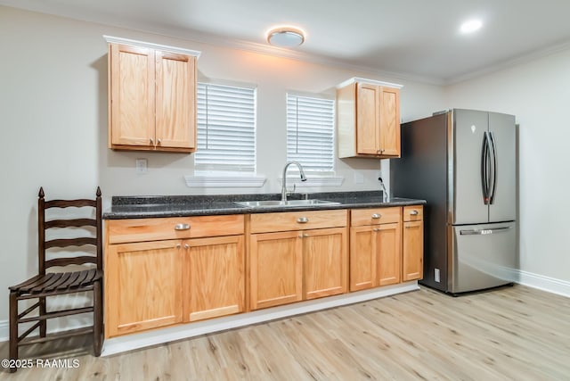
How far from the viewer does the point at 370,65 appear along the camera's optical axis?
3.56 m

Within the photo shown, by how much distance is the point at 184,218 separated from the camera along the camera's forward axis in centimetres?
217

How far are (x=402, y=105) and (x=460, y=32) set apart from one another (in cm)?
112

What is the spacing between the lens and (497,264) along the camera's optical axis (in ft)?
10.5

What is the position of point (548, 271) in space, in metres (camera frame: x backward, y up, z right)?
(-3.18, -0.84, 2.73)

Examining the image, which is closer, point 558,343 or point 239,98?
point 558,343

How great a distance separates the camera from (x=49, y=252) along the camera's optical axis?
2.31 metres

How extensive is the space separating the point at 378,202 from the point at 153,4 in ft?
8.25

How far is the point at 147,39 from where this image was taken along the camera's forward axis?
264 cm

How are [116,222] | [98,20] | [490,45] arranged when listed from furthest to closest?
[490,45] → [98,20] → [116,222]

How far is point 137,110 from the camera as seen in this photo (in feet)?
7.67

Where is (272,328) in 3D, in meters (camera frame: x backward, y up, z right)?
(-2.38, -1.07, -0.09)

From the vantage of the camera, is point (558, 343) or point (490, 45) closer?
point (558, 343)

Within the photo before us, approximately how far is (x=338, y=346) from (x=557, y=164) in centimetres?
290

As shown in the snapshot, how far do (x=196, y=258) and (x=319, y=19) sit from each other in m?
2.13

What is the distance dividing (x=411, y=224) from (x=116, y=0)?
317 centimetres

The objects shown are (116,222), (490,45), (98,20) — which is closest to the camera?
(116,222)

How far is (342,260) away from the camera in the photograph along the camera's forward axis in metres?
2.75

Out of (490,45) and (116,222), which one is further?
(490,45)

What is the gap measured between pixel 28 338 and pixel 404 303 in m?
3.03

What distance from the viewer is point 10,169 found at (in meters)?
2.22

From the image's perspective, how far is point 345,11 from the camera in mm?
2412

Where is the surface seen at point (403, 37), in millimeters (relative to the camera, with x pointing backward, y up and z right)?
(-2854, 1424, 1097)
